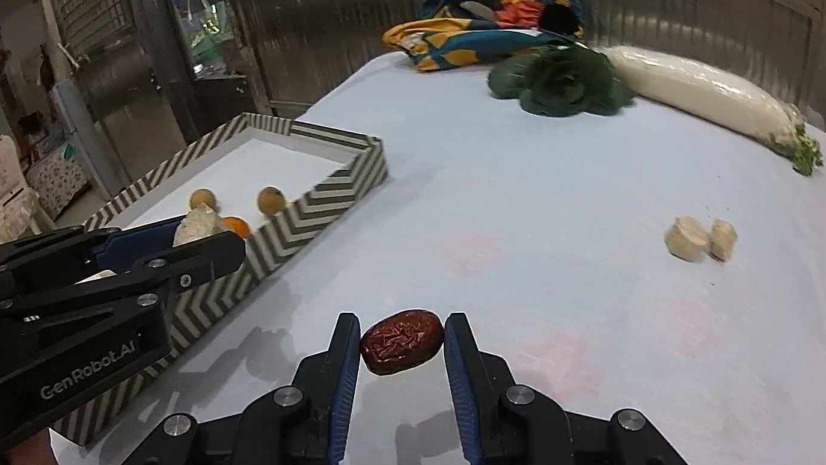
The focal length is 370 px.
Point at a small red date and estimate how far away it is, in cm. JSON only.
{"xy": [403, 340], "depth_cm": 11.6}
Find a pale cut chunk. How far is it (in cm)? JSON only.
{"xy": [687, 240], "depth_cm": 18.8}
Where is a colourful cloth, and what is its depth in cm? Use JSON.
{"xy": [463, 33], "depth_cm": 47.4}
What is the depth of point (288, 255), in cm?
25.5
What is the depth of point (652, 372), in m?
0.15
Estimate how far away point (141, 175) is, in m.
2.00
